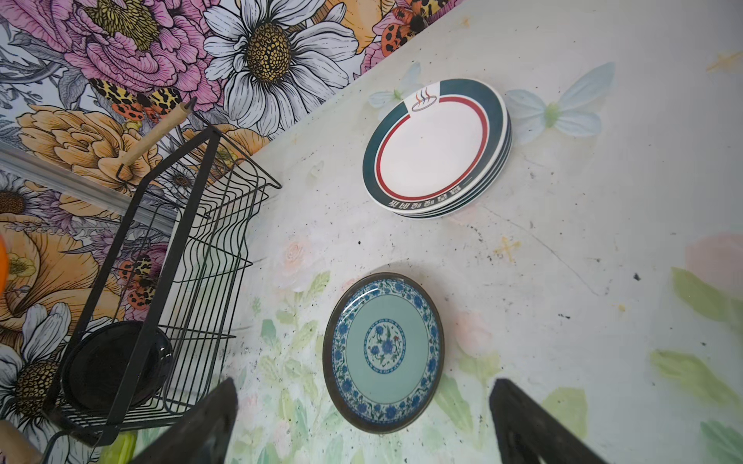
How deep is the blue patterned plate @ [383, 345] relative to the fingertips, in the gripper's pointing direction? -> Counting only the direction the gripper points, the blue patterned plate @ [383, 345] is ahead of the jaw tips by 14.9 centimetres.
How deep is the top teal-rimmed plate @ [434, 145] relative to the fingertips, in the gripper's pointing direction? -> Counting only the direction the gripper points, the top teal-rimmed plate @ [434, 145] is ahead of the jaw tips by 28.3 centimetres.
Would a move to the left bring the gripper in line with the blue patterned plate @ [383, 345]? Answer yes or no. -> no
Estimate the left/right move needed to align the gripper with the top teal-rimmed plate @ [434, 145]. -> Lining my fingers up with the top teal-rimmed plate @ [434, 145] takes a sideways move of 9.3 centimetres to the right.
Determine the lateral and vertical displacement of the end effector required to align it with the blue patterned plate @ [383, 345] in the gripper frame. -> The alignment correction needed for the blue patterned plate @ [383, 345] in the gripper's own frame is 2.4 centimetres to the right and 13.4 centimetres down.
